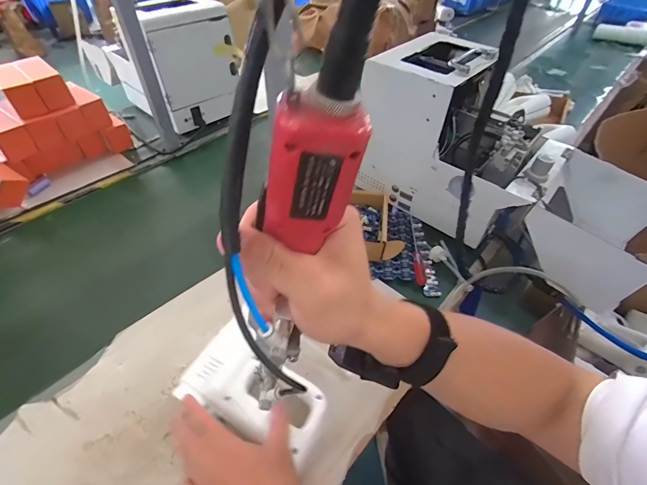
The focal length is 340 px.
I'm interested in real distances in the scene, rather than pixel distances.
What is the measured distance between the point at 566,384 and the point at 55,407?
0.583m

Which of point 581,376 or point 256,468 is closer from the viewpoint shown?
point 581,376

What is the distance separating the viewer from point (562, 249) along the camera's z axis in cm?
52.9

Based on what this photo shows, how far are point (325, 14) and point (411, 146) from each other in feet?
2.632

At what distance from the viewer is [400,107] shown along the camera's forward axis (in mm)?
588

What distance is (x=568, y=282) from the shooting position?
550 millimetres

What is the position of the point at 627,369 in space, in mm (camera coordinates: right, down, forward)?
(637, 267, 714)

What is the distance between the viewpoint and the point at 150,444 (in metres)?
0.421

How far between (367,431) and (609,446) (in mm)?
251

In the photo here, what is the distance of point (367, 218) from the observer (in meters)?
0.655

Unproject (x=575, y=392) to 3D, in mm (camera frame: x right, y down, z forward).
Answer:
(218, 130, 294)

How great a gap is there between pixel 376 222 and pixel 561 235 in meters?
0.294

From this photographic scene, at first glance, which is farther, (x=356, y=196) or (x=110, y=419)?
(x=356, y=196)

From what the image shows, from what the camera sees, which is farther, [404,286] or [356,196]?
[356,196]

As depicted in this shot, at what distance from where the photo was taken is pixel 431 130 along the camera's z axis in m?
0.568

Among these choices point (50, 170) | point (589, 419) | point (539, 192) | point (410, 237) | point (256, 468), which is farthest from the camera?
point (50, 170)

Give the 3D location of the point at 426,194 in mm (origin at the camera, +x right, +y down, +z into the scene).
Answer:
(196, -92, 647)

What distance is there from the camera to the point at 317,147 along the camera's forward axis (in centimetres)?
13.2

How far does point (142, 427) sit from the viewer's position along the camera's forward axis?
1.419 ft

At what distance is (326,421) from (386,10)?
1.170 m

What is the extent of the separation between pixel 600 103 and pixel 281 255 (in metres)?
1.580

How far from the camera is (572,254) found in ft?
1.716

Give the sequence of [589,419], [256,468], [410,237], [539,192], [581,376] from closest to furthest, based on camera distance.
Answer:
[589,419]
[581,376]
[256,468]
[539,192]
[410,237]
